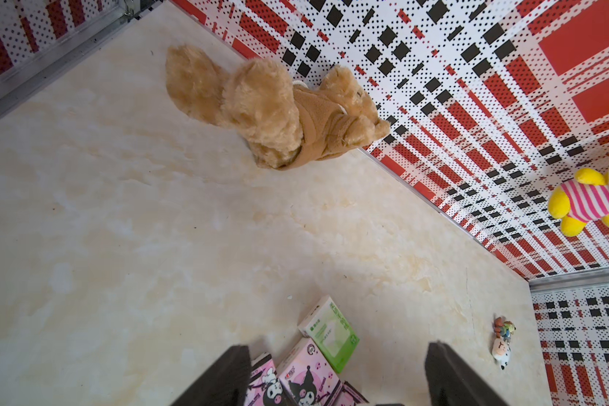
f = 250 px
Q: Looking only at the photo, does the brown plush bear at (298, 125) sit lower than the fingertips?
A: no
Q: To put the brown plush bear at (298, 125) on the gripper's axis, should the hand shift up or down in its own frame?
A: up
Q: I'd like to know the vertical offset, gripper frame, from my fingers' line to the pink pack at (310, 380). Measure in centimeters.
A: 19.9cm down
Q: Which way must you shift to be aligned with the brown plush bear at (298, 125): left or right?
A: left
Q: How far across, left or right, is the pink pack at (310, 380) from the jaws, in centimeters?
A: 3.0cm to the left
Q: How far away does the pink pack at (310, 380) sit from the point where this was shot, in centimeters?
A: approximately 28.5cm
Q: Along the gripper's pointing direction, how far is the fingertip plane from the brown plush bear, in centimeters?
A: approximately 24.1cm
